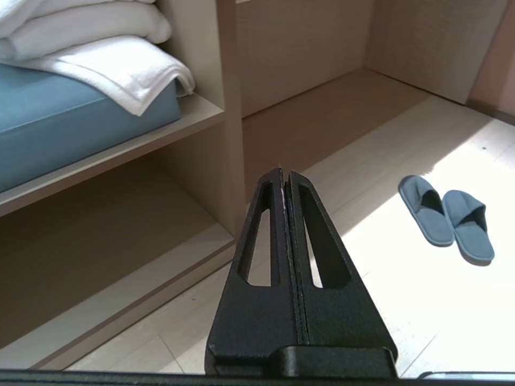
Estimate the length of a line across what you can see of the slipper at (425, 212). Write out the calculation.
True span ≈ 9.0 cm
Endpoints: (414, 219), (441, 203)
Span in the image = √((441 − 414)² + (219 − 203)²) = 31 px
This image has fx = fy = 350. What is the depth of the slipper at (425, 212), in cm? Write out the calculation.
Depth = focal length × true span / span in the image = 350 × 9.0 / 31 = 101.6 cm
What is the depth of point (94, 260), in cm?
82.2
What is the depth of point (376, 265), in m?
0.896
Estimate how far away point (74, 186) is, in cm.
100.3
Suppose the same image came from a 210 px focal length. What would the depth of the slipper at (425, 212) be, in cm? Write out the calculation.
Depth = focal length × true span / span in the image = 210 × 9.0 / 31 = 61.0 cm
